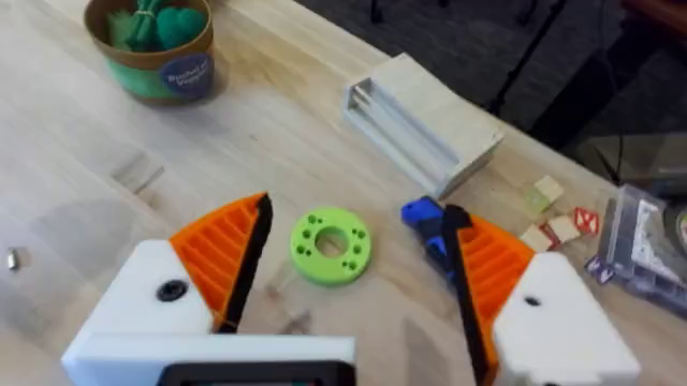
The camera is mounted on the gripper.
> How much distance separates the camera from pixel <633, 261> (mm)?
Depth: 446 millimetres.
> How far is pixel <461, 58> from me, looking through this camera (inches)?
It's roughly 78.9 inches from the lens.
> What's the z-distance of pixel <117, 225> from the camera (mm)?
I'd say 421 millimetres.
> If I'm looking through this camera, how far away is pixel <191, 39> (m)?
Roughly 0.463 metres from the viewpoint.
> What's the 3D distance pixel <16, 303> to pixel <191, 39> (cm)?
Around 32.7 centimetres.
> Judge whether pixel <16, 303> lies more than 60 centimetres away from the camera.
no
